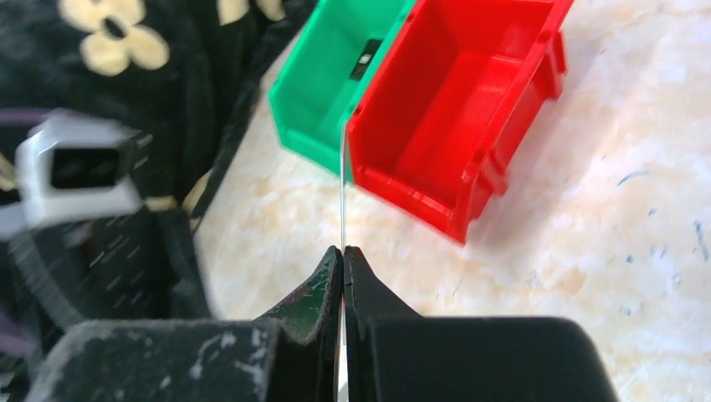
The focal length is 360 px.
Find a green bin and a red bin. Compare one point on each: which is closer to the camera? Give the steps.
Green bin: pixel (351, 28), depth ≈ 40.2 cm
Red bin: pixel (467, 77), depth ≈ 34.2 cm
Comparison: 34.2 < 40.2
Answer: red bin
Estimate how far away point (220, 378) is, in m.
0.03
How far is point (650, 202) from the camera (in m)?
0.24
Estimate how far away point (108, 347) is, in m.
0.03
